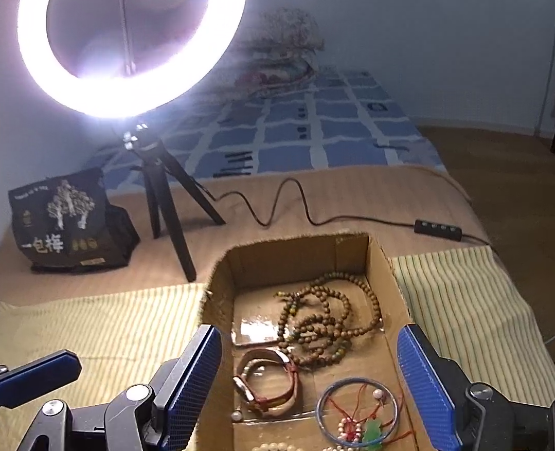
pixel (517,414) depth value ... 5.6 centimeters
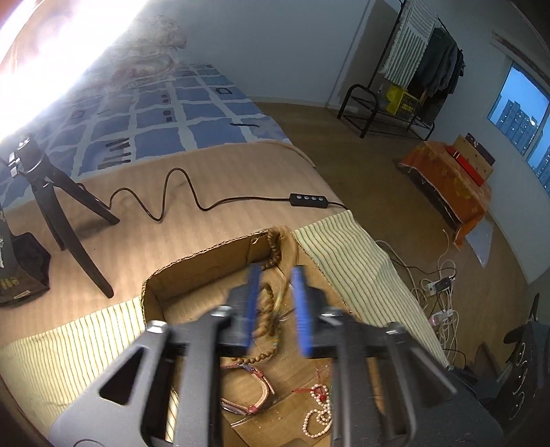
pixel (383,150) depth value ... 146.8 centimeters
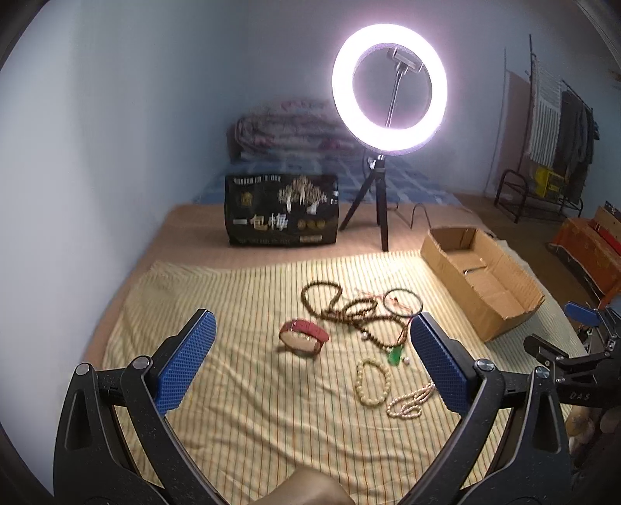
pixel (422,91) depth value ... 37.3 centimeters
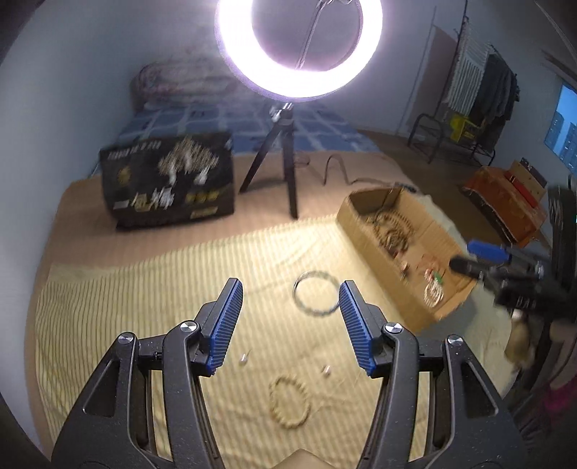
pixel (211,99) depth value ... 88.2 centimeters
